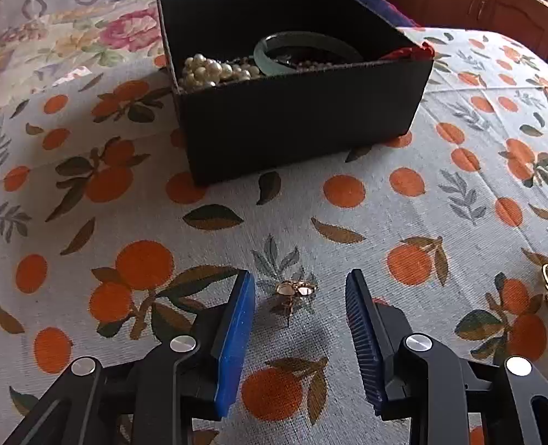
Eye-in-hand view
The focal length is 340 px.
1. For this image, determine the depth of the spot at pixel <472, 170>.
about 7.0 inches
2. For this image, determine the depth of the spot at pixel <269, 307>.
about 5.2 inches
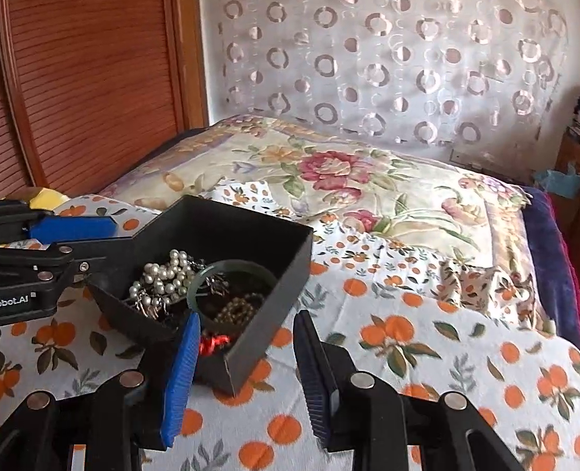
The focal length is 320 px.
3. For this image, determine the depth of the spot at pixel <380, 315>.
about 9.7 inches
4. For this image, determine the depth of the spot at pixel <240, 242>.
about 10.7 inches
